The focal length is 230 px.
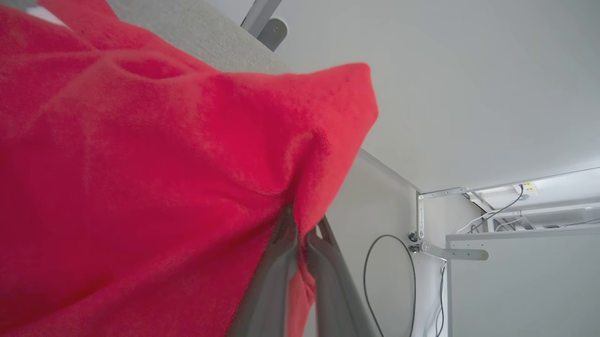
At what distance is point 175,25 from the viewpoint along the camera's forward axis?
21.7 cm

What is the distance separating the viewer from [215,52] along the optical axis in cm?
24.0

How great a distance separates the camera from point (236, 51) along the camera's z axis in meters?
0.261

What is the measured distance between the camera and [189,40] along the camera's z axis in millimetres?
222

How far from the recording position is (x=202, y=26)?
0.783 feet
